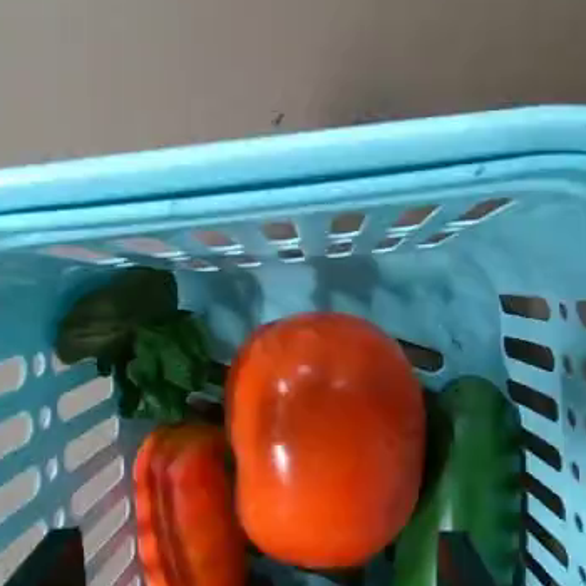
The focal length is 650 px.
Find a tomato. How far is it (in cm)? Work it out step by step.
Pixel: (322, 404)
Endpoints: (324, 313), (324, 566)
Apparent size = 566 − 313 = 253 px
Actual size ≈ 8.1 cm
Depth = focal length × actual size / apparent size = 650 × 8.1 / 253 = 20.8 cm
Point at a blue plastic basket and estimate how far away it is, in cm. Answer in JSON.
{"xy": [575, 253], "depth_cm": 17.5}
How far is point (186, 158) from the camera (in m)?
0.12
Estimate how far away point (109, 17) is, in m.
0.26
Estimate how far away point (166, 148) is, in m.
0.27
